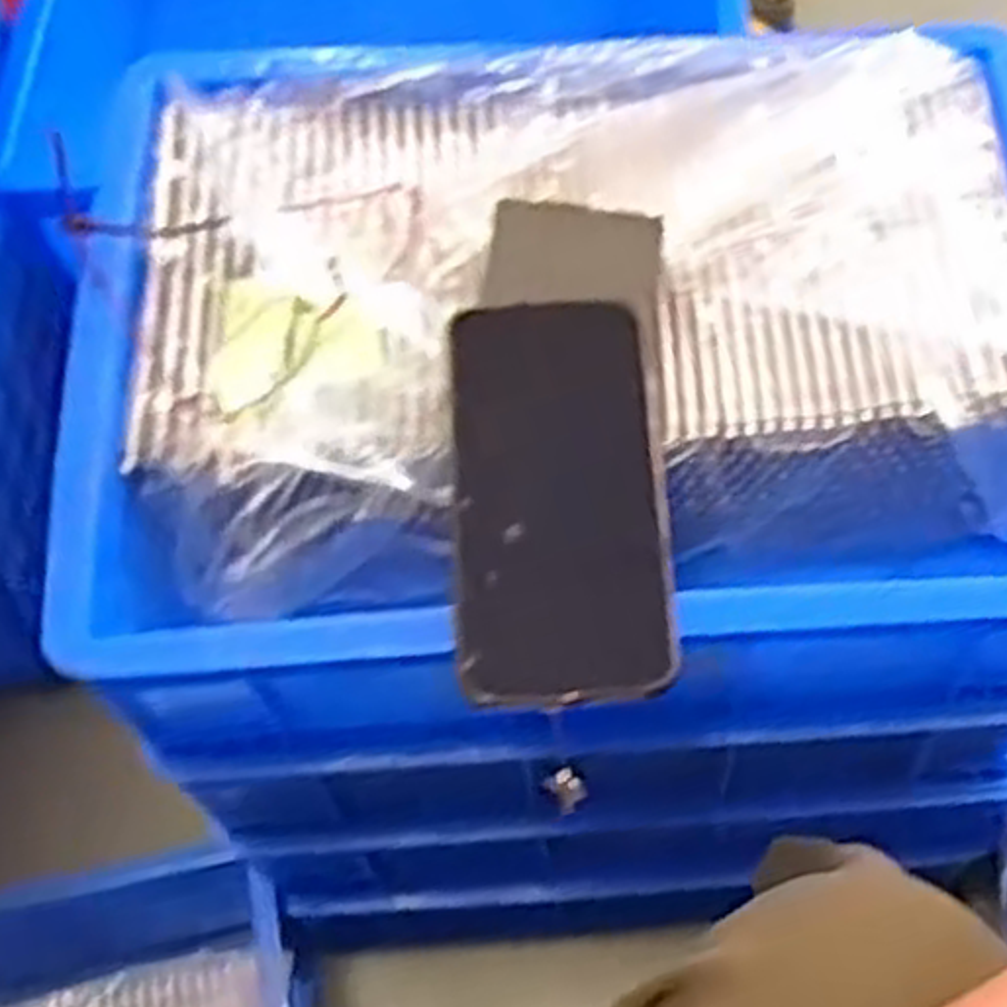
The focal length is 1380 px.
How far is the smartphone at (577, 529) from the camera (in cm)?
50.6
